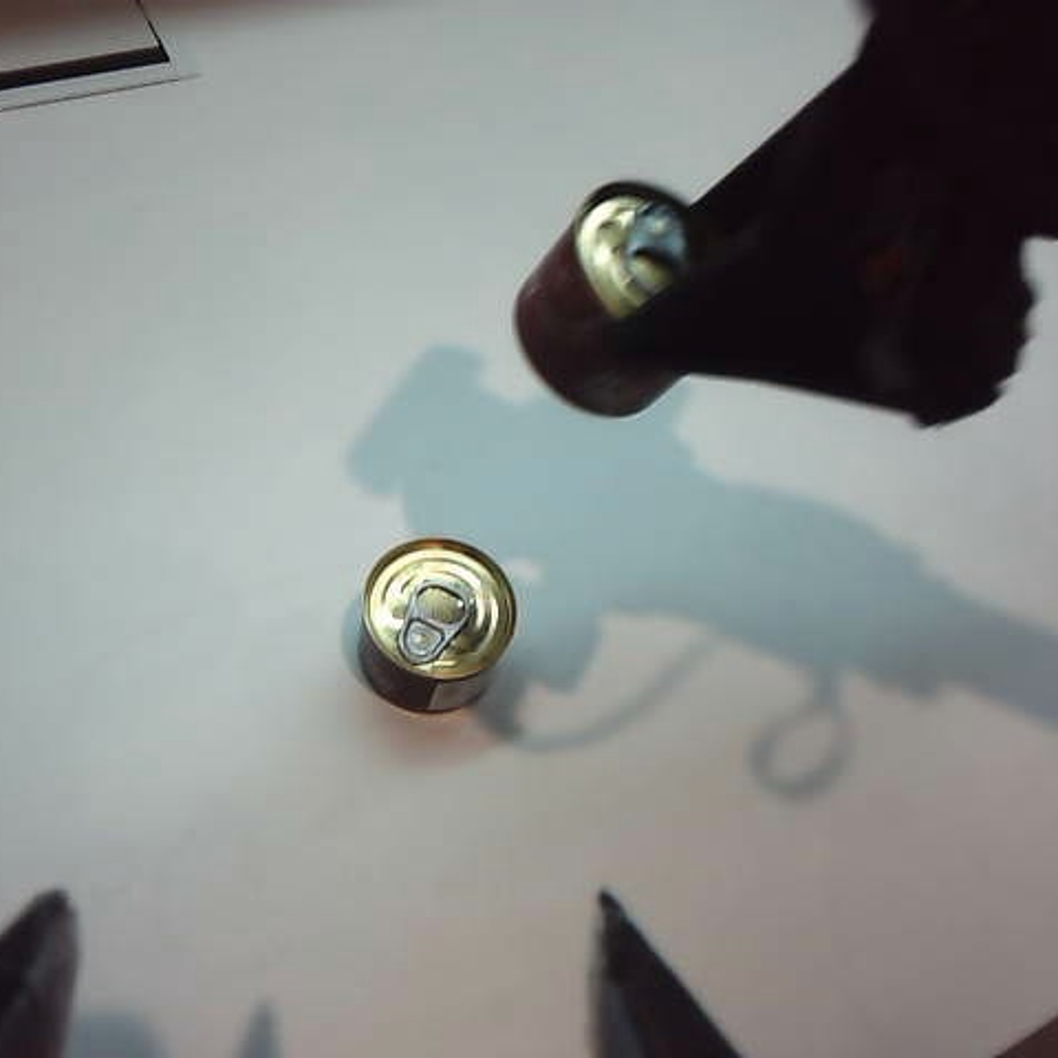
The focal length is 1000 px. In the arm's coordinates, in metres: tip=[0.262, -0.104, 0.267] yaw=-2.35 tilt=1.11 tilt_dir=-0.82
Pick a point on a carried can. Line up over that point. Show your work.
Carried can: at (600, 296)
Where the gripper would land: below the image
Offset right in the image ≈ 0.058 m
Offset up in the image ≈ 0.174 m
Image right, in the arm's axes = (cos(yaw), sin(yaw)) = (cos(-2.35), sin(-2.35)) = (-0.703, -0.711)
Image up, in the arm's axes = (-sin(yaw), cos(yaw)) = (0.711, -0.703)
Move = offset right · image right + offset up · image up = 0.058 · (-0.703, -0.711) + 0.174 · (0.711, -0.703) = (0.083, -0.164) m
Target = tip + move = (0.262, -0.104) + (0.083, -0.164) = (0.345, -0.268) m
Distance to move = √(0.083² + (-0.164)²) = 0.184 m
Already lined up (within 0.02 m)? 0.184 ≥ 0.02, so no
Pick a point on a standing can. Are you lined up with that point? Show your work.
Standing can: at (435, 627)
Where the gripper would land: below the image
Offset right in the image ≈ 0.026 m
Offset up in the image ≈ 0.140 m
Image right, in the arm's axes = (cos(yaw), sin(yaw)) = (cos(-2.35), sin(-2.35)) = (-0.703, -0.711)
Image up, in the arm's axes = (-sin(yaw), cos(yaw)) = (0.711, -0.703)
Move = offset right · image right + offset up · image up = 0.026 · (-0.703, -0.711) + 0.140 · (0.711, -0.703) = (0.081, -0.117) m
Target = tip + move = (0.262, -0.104) + (0.081, -0.117) = (0.343, -0.221) m
Distance to move = √(0.081² + (-0.117)²) = 0.142 m
Lined up (within 0.02 m)? 0.142 ≥ 0.02, so no
